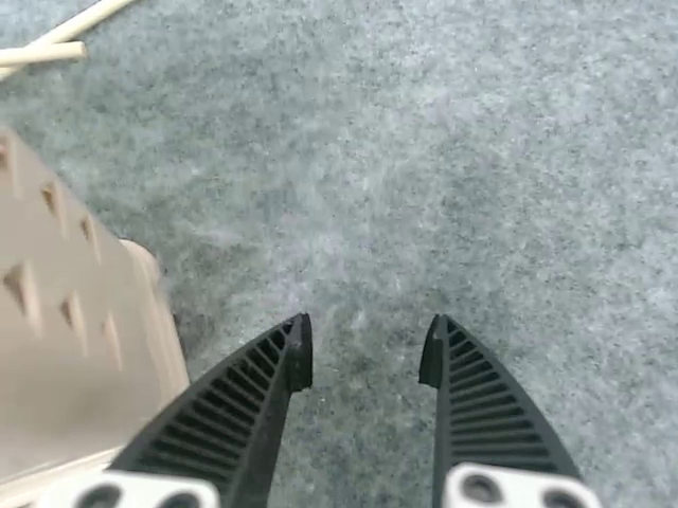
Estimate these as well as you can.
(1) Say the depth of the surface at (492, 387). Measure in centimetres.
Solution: The camera is 9.9 cm from the surface at (492, 387).
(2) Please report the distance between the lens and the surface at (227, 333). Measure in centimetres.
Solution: 15.5 cm from the camera.
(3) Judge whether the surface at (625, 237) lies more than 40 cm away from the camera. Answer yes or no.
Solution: no
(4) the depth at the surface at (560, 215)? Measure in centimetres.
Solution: Looks like 17.3 cm.
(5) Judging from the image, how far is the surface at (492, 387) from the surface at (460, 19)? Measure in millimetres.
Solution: Roughly 170 mm.
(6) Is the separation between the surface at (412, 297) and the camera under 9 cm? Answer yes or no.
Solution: no
